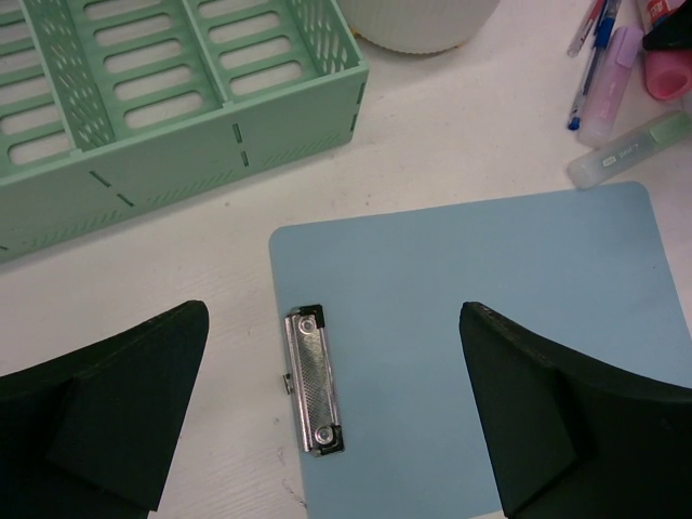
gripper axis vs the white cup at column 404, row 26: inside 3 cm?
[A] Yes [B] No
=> B
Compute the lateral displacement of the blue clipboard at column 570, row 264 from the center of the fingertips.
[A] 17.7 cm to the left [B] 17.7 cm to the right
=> B
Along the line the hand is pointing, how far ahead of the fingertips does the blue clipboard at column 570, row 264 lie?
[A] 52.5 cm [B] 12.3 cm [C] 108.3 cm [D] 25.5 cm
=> B
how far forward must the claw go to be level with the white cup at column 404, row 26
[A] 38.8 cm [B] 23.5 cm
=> B
